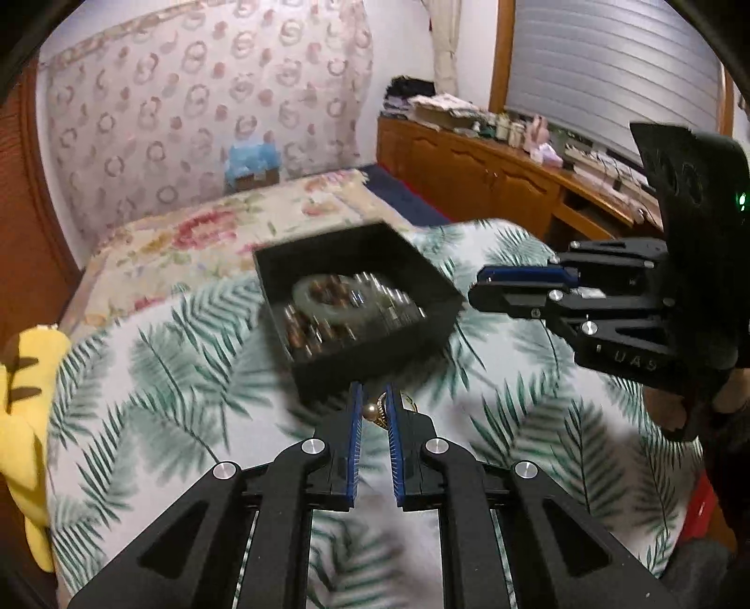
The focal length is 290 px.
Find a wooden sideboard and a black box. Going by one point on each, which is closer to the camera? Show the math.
Wooden sideboard: pixel (467, 178), depth: about 141.5 cm
Black box: pixel (371, 248), depth: about 27.7 cm
Depths: 27.7 < 141.5
Closer: black box
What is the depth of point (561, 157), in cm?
115.3
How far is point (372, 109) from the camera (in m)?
1.792
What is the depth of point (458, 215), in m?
1.583
